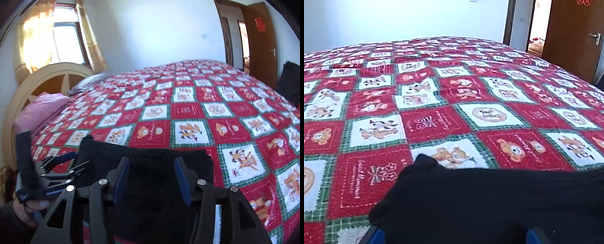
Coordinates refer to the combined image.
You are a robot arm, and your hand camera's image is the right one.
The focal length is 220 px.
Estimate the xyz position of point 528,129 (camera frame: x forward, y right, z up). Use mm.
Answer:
(297, 107, -8)

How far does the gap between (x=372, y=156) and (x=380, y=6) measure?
2235mm

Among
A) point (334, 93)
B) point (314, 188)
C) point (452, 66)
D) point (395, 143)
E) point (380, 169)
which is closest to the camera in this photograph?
point (314, 188)

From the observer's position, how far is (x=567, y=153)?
256mm

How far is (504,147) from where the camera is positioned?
0.248 meters

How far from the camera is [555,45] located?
2.646 m

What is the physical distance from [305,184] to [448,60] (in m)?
0.559

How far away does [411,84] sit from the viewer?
0.458m

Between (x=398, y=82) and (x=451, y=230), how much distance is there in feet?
1.372

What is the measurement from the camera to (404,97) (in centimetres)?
38.8

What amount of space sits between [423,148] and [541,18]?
4850mm

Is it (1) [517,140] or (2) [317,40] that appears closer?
(1) [517,140]

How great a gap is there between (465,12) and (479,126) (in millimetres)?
2306

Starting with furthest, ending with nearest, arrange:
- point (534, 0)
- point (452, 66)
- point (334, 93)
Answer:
point (534, 0)
point (452, 66)
point (334, 93)

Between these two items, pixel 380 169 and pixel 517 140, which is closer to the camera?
pixel 380 169

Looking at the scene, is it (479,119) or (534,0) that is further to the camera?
(534,0)

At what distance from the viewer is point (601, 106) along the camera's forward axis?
1.664 feet

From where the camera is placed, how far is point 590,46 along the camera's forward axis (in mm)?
2083

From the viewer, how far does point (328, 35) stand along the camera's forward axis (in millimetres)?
1865

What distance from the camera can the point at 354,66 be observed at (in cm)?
59.8

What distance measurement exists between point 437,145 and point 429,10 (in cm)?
225.3

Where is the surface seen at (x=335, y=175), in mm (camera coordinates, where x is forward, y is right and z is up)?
(187, -120, -48)

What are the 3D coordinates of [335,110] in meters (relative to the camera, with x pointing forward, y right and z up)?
(0.325, -0.197, 0.028)
